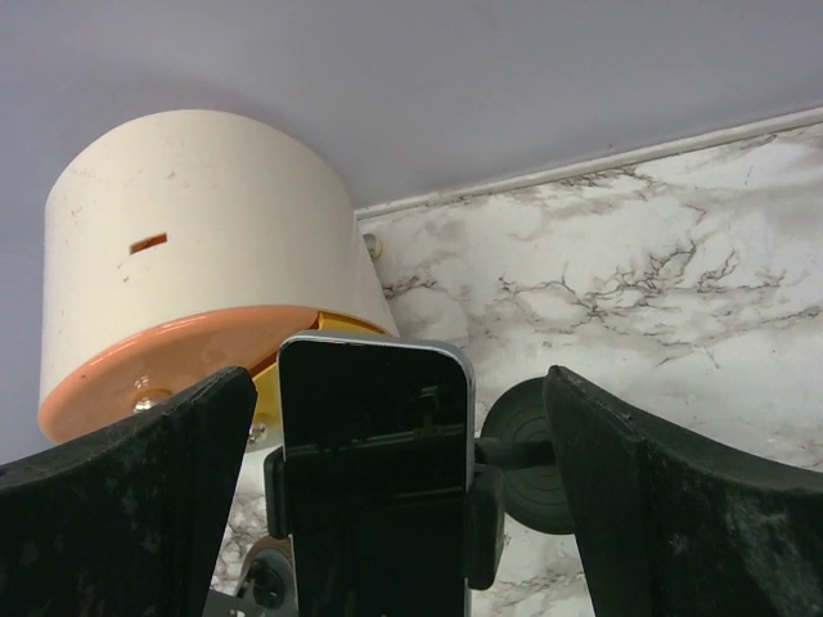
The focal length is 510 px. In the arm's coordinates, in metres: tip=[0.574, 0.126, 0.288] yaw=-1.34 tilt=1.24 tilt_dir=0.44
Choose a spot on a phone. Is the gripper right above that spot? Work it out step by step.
Phone: pixel (378, 408)
Going straight down, the gripper lands at: (419, 384)
Offset right in the image: about -0.017 m
Offset up in the image: about -0.005 m
Image right, in the arm's axes = (cos(yaw), sin(yaw)) = (cos(-1.34), sin(-1.34)) = (0.229, -0.973)
Image up, in the arm's axes = (-sin(yaw), cos(yaw)) = (0.973, 0.229)
Move = offset right * image right + offset up * image up = -0.017 * (0.229, -0.973) + (-0.005) * (0.973, 0.229) = (-0.009, 0.015) m
New position = tip + move = (0.574, 0.126) + (-0.009, 0.015) = (0.565, 0.141) m
Length of the move = sqrt((-0.009)^2 + 0.015^2) = 0.017 m
Lined up (within 0.02 m)? 0.017 < 0.02, so yes
